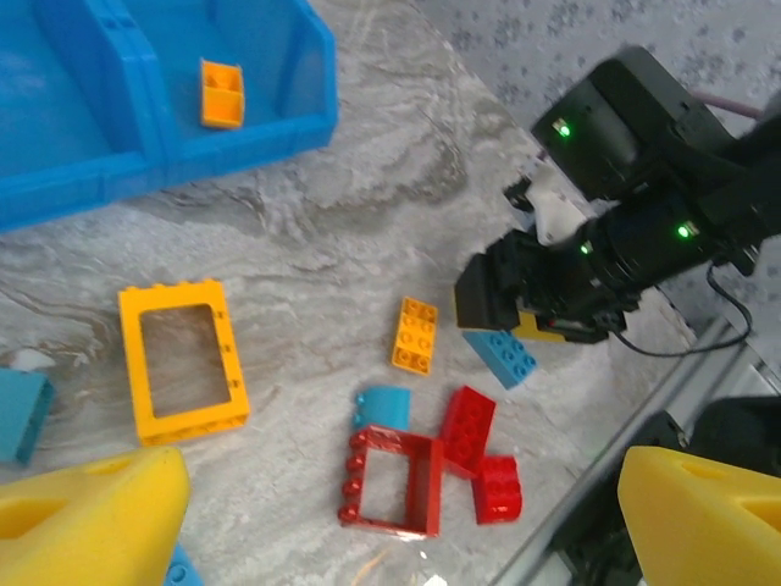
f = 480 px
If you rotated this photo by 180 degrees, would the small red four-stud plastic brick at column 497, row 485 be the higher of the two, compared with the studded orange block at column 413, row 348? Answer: yes
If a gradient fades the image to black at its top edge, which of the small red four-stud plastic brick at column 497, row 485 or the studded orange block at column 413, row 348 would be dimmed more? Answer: the studded orange block
